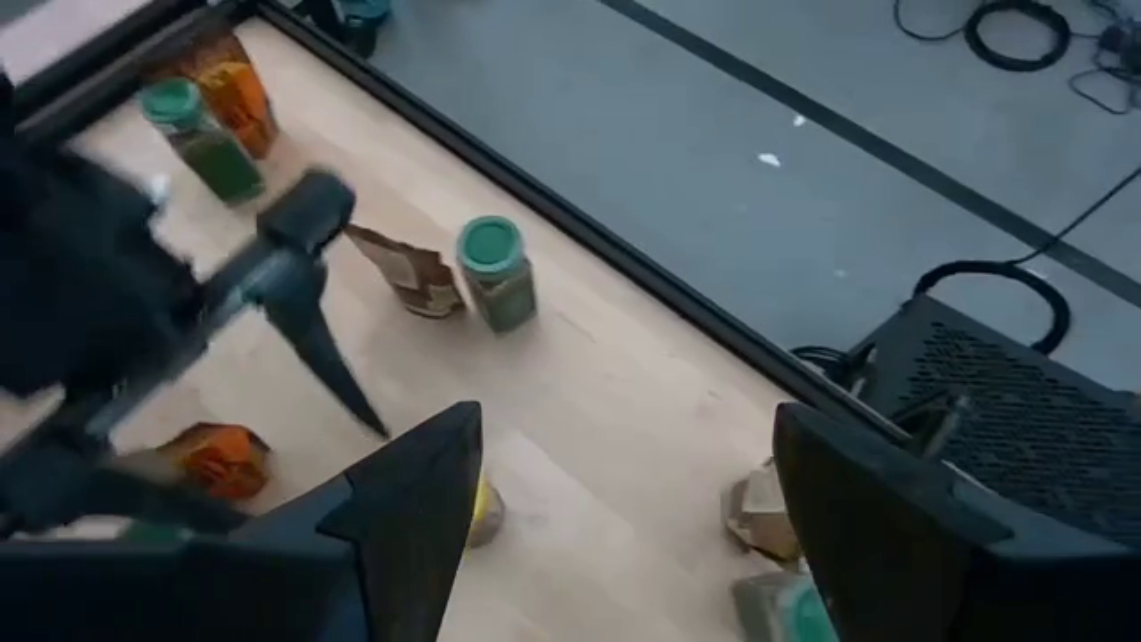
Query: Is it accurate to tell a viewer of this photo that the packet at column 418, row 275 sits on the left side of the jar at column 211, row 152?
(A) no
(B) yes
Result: A
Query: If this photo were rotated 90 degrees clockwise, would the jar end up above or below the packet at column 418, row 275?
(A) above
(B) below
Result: A
